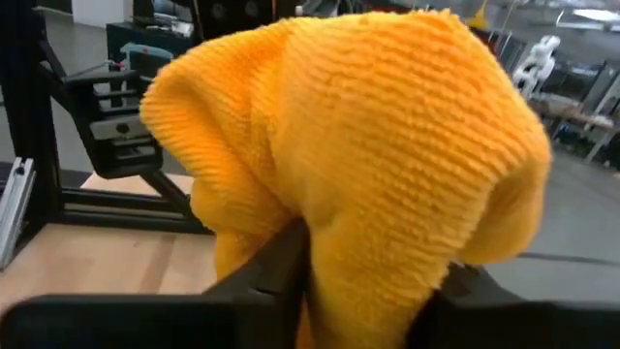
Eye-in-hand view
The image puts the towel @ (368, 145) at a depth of 64 mm.
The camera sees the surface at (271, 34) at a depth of 87 mm.
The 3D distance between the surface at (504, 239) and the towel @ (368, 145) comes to 42 mm.
